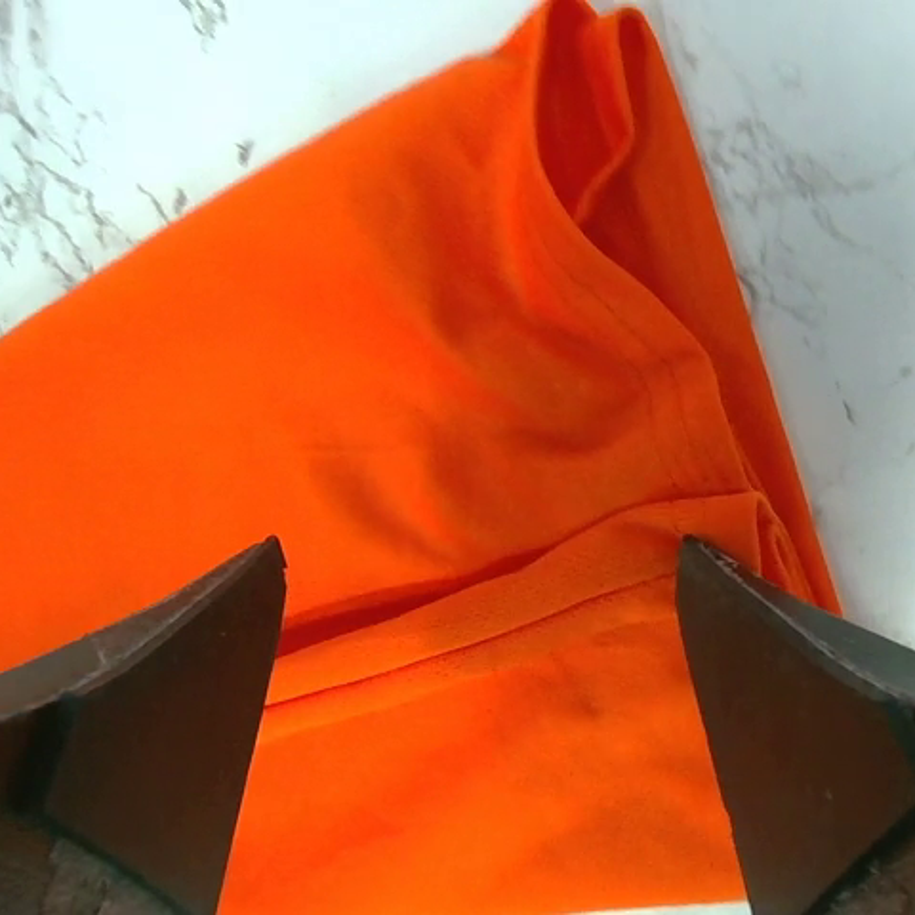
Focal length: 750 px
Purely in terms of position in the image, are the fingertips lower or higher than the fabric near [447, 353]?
Lower
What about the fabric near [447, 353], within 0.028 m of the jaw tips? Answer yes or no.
No
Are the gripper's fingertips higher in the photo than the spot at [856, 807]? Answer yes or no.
Yes
